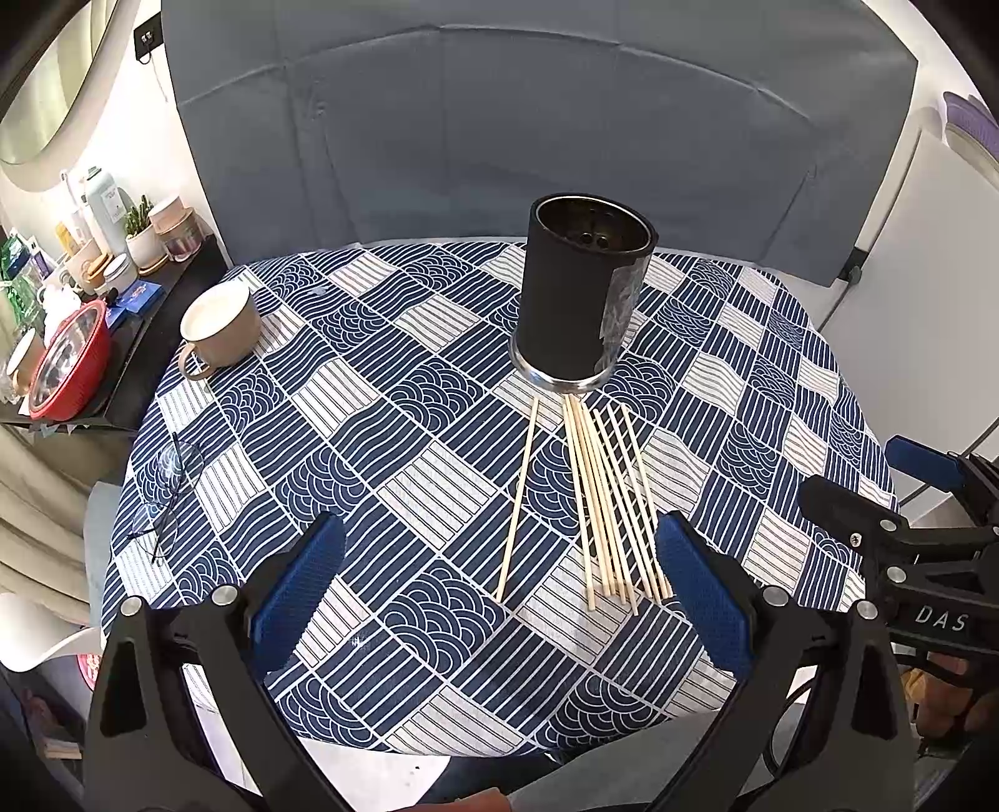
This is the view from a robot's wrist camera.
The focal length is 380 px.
<question>Is the black cylindrical holder's width under 0.2 m?
Options: Yes | No</question>
<answer>Yes</answer>
